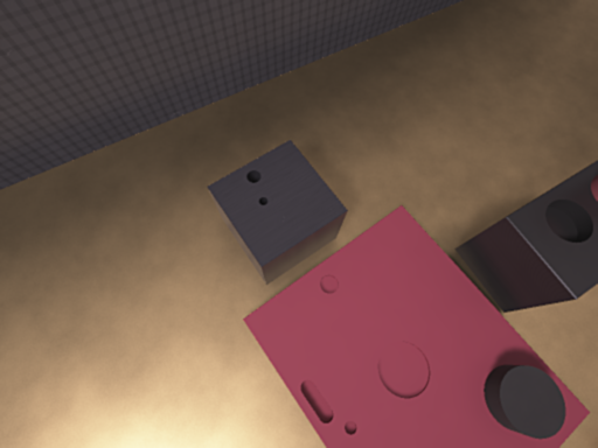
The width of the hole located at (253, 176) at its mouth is 0.011 m.
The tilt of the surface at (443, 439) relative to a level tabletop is 0 degrees.
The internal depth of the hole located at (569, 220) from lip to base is 0.013 m.
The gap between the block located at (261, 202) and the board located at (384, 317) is 0.011 m.
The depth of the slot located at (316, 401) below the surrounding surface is 0.007 m.
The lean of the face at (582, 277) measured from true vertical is 90 degrees.
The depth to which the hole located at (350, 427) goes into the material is 0.005 m.
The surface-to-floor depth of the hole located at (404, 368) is 0.003 m.
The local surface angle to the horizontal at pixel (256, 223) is 0 degrees.
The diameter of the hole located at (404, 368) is 0.039 m.
